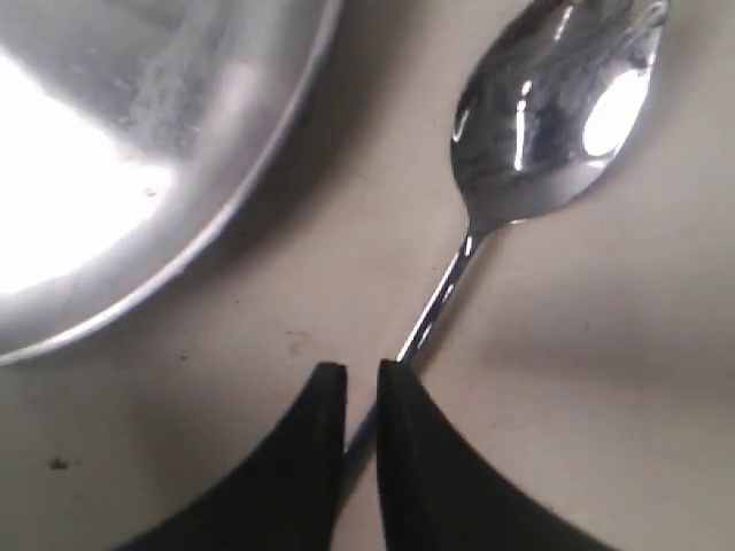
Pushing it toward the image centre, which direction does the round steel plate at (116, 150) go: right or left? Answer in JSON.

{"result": "right"}

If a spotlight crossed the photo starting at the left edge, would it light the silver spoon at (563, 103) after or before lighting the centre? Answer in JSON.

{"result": "after"}

